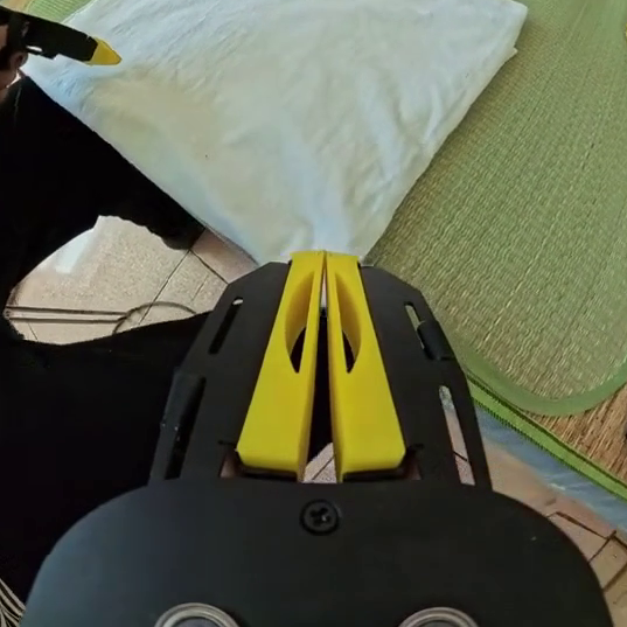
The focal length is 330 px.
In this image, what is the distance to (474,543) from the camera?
1.81 inches

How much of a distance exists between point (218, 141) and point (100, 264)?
1144 millimetres

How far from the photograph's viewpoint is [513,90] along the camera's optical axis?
0.920ft

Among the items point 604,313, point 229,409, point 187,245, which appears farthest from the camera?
point 187,245

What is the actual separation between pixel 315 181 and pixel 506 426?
0.984ft

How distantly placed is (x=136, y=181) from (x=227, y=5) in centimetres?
46.6

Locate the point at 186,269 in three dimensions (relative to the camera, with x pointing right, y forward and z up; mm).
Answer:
(-446, 1092, 147)

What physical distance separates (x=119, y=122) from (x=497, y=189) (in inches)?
17.75

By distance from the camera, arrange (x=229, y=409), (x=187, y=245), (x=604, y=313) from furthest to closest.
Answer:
(x=187, y=245) > (x=604, y=313) > (x=229, y=409)

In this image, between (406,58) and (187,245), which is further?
(187,245)

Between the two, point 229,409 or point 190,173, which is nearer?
point 229,409

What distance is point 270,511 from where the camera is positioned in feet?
0.168

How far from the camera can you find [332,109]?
11.31 inches

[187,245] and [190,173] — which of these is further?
[187,245]

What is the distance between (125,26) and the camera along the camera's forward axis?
13.57 inches

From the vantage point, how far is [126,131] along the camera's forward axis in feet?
1.064

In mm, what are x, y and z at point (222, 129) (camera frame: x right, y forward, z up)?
(-98, 304, 193)

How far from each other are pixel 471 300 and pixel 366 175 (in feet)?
0.489

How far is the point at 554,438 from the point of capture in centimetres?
26.9

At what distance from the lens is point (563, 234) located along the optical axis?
0.896 feet

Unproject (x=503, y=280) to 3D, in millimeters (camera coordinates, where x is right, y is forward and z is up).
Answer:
(179, 279, 26)

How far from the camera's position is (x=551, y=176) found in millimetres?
276

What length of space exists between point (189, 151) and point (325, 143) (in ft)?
0.482
